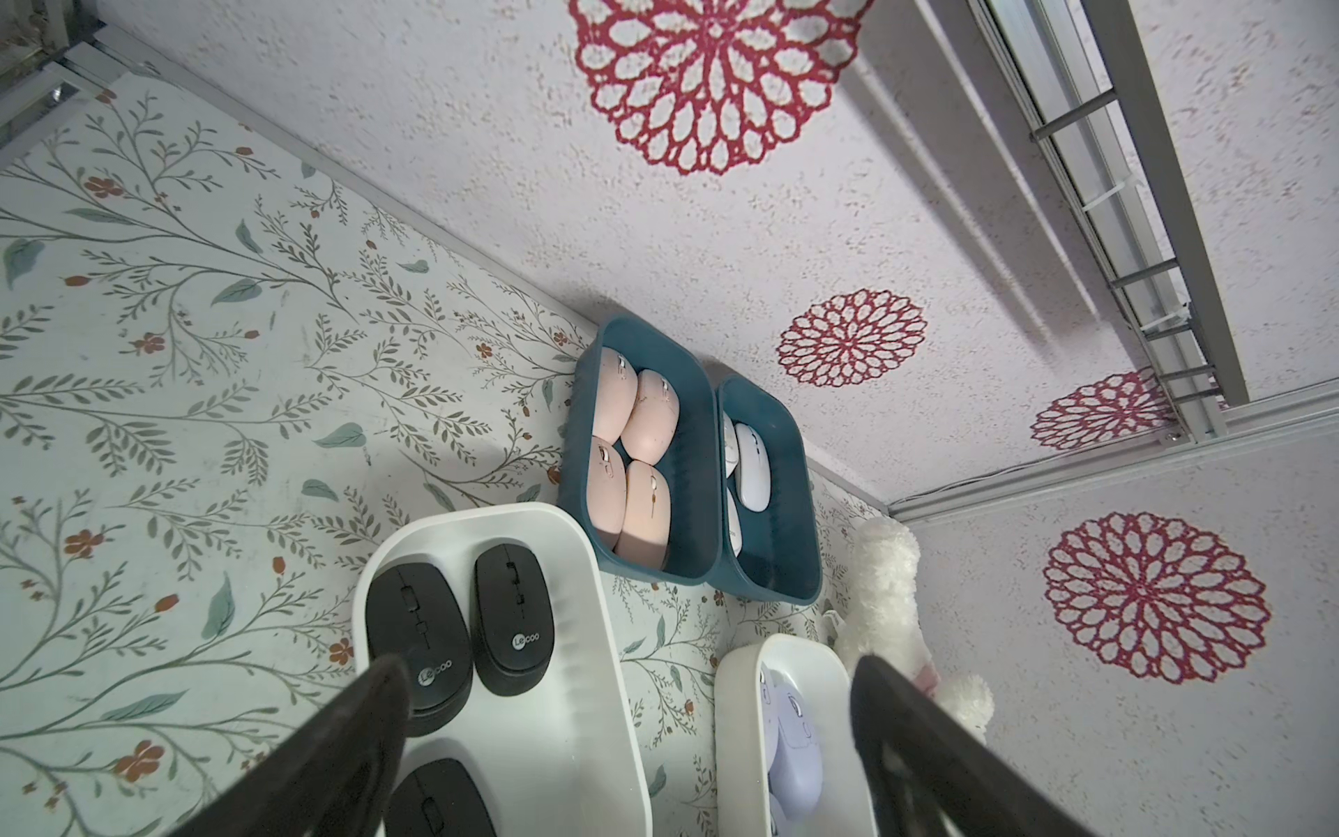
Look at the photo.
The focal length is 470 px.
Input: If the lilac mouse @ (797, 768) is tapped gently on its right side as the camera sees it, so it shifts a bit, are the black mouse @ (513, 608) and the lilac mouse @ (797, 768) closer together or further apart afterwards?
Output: Closer together
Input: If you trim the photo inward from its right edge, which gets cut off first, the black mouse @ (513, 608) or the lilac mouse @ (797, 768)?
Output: The lilac mouse
